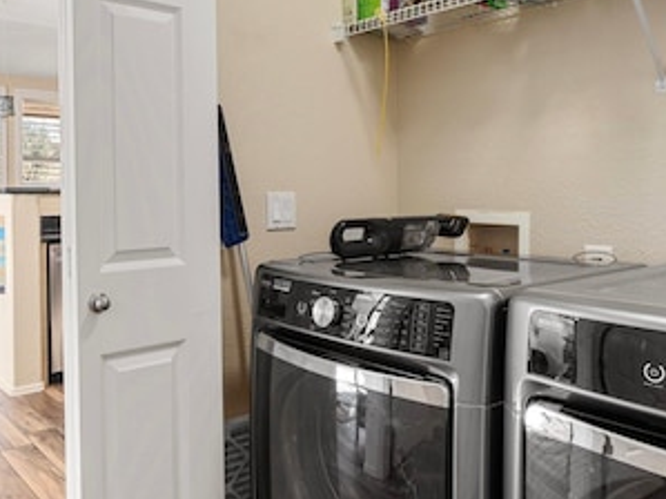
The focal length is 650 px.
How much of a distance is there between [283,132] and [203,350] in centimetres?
74

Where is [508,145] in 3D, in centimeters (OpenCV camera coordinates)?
(53, -33, 211)

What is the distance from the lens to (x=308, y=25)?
205cm

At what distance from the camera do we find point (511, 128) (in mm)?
2100

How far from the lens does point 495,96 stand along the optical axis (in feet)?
6.96

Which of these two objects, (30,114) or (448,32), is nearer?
(448,32)

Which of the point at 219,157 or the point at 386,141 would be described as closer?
the point at 219,157

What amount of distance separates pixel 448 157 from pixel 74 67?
52.2 inches

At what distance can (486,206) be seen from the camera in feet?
7.17

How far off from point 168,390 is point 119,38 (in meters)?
0.84

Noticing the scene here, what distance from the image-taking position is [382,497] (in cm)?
140

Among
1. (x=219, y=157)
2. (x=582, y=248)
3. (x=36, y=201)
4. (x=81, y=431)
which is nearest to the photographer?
(x=81, y=431)

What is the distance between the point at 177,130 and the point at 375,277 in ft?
1.92

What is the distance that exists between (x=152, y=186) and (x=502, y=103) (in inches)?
46.2

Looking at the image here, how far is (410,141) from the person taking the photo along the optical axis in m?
2.36

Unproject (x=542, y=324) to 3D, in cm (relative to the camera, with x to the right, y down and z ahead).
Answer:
(34, 12, 117)

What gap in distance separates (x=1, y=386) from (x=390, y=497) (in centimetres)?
335

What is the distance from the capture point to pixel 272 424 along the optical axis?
5.37 feet

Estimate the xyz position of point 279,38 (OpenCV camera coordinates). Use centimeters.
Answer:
(-17, -65, 197)

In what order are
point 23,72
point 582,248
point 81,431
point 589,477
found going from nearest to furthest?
1. point 589,477
2. point 81,431
3. point 582,248
4. point 23,72

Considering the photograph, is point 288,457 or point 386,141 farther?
point 386,141

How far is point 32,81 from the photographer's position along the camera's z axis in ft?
23.1

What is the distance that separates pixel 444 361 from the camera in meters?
1.26
